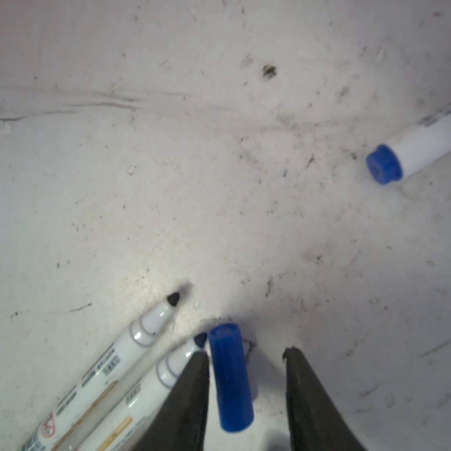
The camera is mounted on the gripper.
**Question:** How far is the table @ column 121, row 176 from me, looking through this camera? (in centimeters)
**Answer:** 11.8 cm.

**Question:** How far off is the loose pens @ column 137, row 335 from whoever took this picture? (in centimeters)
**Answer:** 10.4 cm.

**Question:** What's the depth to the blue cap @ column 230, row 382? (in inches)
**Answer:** 3.9 in.

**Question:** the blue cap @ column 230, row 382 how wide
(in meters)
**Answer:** 0.013 m.

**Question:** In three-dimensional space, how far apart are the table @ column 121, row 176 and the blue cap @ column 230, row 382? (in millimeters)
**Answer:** 95 mm.

